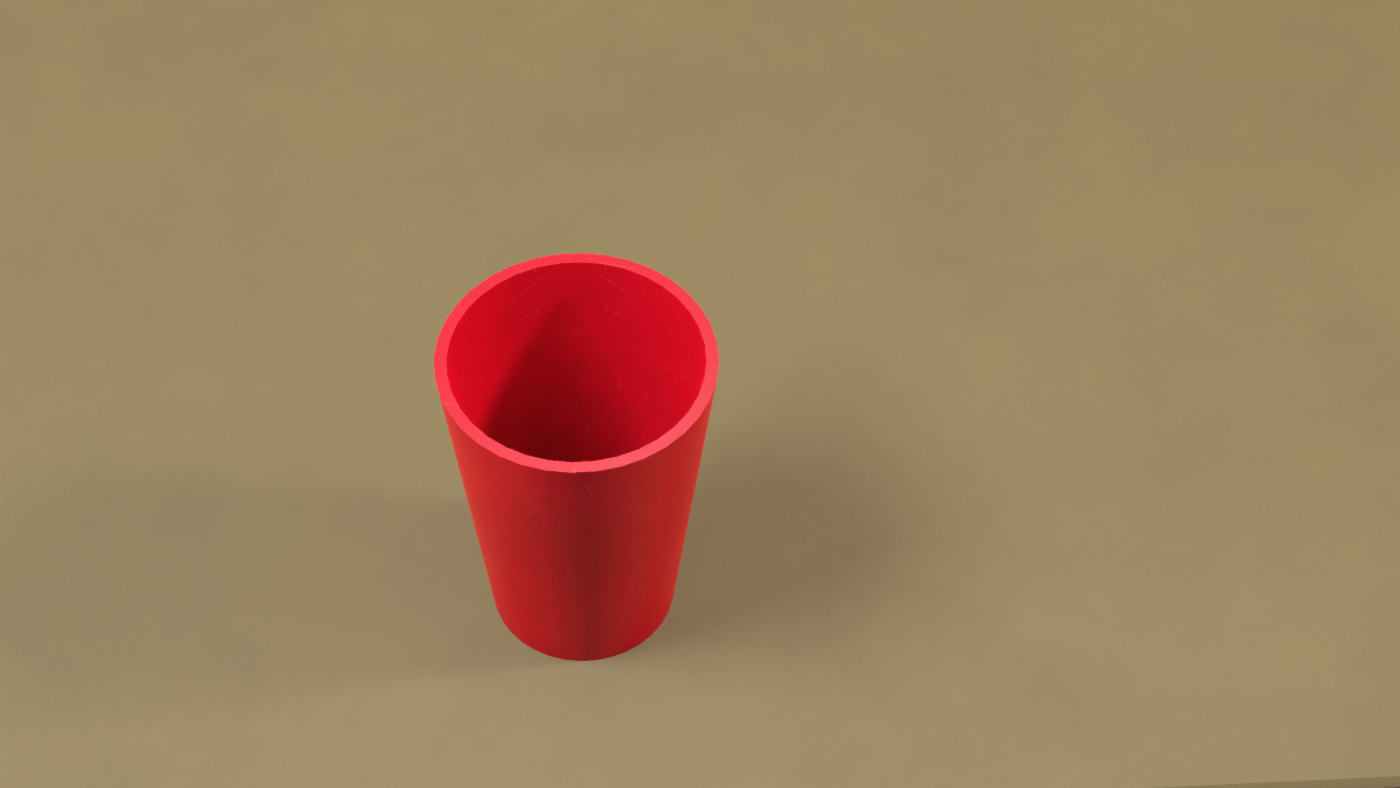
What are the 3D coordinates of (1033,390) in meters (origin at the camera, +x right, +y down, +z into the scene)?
(0.093, -0.001, 0.814)

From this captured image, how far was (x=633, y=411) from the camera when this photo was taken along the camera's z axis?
74.8 centimetres

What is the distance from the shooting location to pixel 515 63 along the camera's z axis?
0.893 m

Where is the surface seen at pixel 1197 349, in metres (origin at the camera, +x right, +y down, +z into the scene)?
(0.141, -0.013, 0.824)

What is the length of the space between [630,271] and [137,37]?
0.253 metres

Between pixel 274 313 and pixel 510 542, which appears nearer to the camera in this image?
pixel 510 542

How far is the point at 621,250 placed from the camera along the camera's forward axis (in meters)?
0.845

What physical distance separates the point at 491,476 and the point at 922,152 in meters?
0.234

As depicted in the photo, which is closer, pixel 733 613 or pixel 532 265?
pixel 532 265

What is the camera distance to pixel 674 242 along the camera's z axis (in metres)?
0.847

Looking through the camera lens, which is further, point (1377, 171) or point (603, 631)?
point (1377, 171)

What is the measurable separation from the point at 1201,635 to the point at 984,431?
8.6 cm

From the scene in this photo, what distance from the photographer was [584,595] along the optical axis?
2.380ft

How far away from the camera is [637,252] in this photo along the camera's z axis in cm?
84.4

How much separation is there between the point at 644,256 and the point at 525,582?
14.8 centimetres

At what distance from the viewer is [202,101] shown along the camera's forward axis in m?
0.881

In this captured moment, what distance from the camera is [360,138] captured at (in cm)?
87.2
